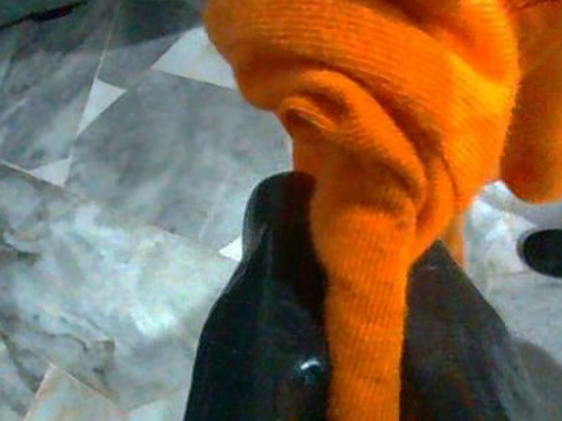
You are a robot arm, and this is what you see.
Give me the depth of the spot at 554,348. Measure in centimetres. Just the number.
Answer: 69.9
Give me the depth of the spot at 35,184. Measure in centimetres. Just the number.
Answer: 112.0
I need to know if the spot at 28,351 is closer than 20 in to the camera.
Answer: nope
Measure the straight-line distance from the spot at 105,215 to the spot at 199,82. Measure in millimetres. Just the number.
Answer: 314
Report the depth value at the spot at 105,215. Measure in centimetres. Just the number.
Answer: 103.4
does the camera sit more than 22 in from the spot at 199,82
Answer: yep
